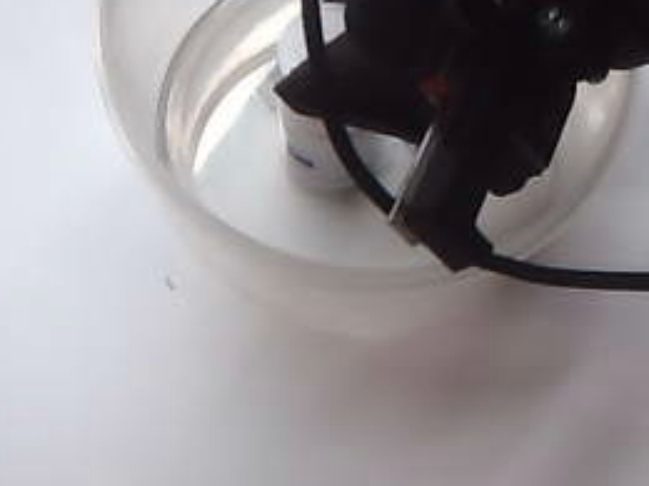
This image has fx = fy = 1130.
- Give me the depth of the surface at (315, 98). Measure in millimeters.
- That's 315 mm.
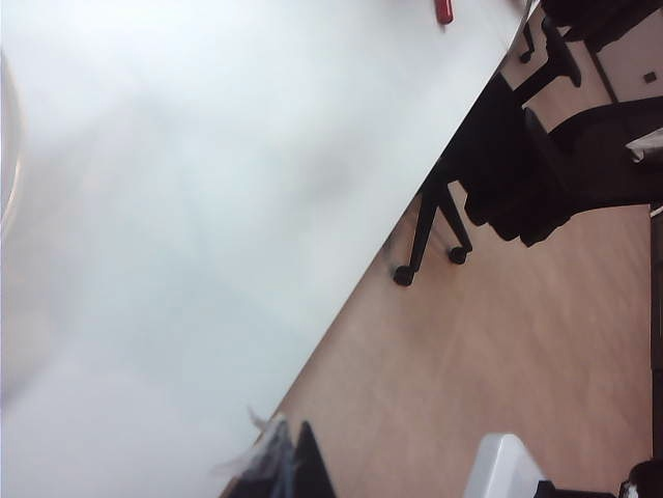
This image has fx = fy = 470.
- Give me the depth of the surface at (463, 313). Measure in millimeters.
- That's 1743 mm.
